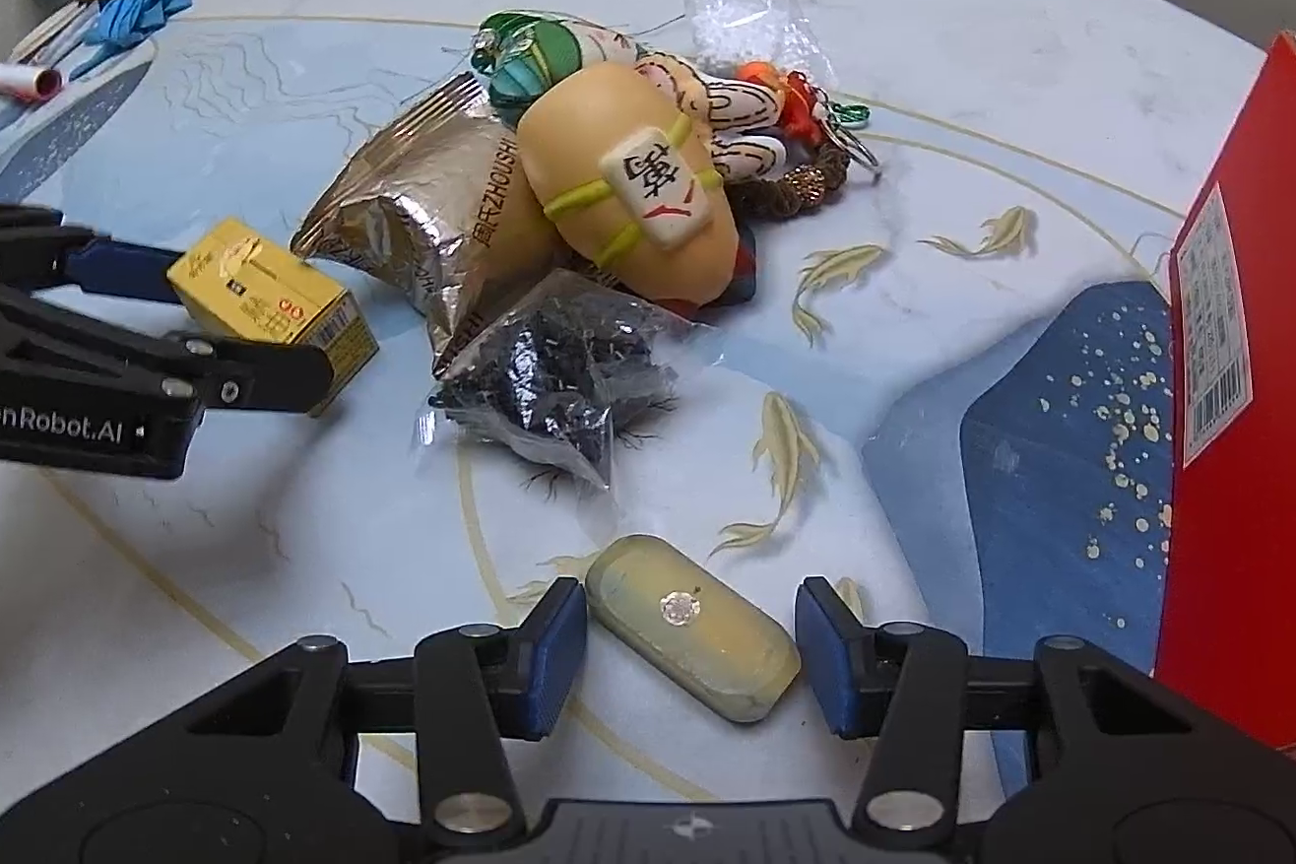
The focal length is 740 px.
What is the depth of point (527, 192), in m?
0.208
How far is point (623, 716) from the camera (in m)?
0.159
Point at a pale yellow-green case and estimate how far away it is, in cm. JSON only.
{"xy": [693, 642], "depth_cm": 15.3}
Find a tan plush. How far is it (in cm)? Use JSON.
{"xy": [639, 197], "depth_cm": 18.2}
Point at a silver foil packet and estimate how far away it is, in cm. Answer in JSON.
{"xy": [422, 217], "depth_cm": 18.8}
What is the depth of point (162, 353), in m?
0.125
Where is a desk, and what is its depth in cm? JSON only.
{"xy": [895, 10], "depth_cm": 34.2}
